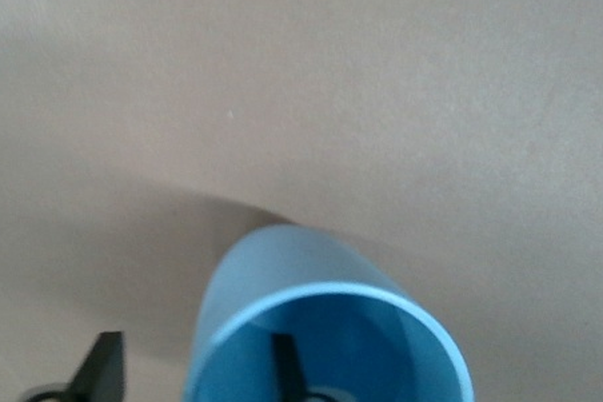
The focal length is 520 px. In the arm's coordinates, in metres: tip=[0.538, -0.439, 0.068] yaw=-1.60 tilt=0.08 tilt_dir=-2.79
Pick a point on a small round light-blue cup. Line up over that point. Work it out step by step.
Small round light-blue cup: at (370, 343)
Going straight down, the gripper lands at: (194, 381)
Gap right in the picture ≈ 0.062 m
Gap up in the picture ≈ 0.002 m
Picture right, in the arm's axes = (cos(yaw), sin(yaw)) = (cos(-1.60), sin(-1.60)) = (-0.029, -1.000)
Picture up, in the arm's axes = (-sin(yaw), cos(yaw)) = (1.000, -0.029)
Move = gap right × picture right + gap up × picture up = 0.062 × (-0.029, -1.000) + 0.002 × (1.000, -0.029) = (0.000, -0.062) m
Goal = tip + move = (0.538, -0.439) + (0.000, -0.062) = (0.538, -0.501) m
Distance to move = √(0.000² + (-0.062)²) = 0.062 m
Lined up before the move (within 0.02 m)? 0.062 ≥ 0.02, so no
